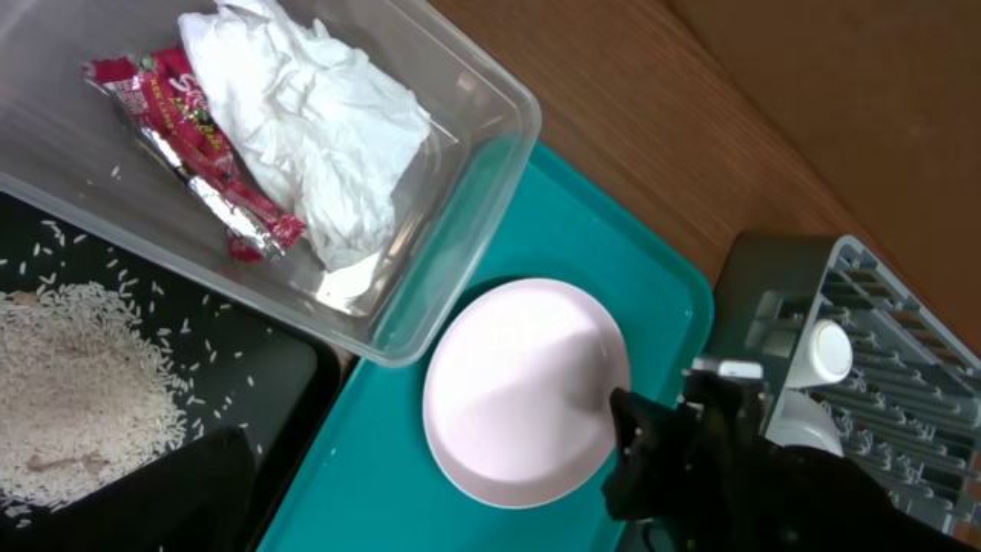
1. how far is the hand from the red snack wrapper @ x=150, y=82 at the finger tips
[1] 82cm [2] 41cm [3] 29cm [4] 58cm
3
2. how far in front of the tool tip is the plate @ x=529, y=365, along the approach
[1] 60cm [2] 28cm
2
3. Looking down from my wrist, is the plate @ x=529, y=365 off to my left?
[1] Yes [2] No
2
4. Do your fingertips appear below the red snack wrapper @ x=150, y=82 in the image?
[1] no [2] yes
2
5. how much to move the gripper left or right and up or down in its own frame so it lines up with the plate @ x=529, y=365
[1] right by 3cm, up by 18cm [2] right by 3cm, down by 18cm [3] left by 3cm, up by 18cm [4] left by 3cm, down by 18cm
2
